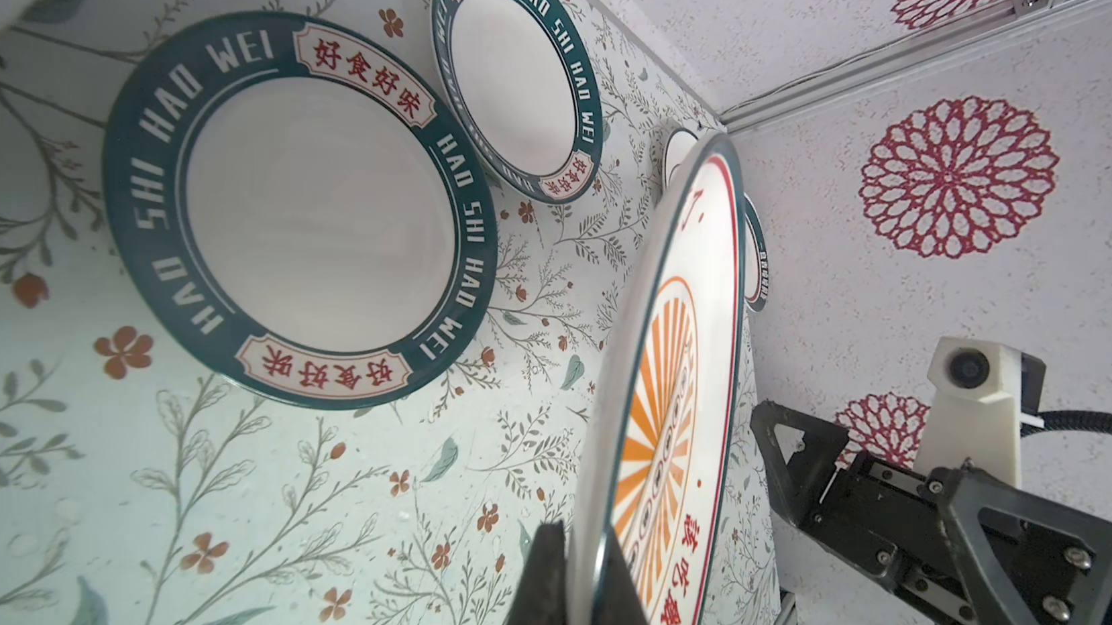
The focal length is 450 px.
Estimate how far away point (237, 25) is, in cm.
19.7
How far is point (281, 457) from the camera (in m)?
0.203
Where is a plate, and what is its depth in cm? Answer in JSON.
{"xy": [301, 218], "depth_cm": 21.9}
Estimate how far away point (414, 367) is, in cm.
24.3
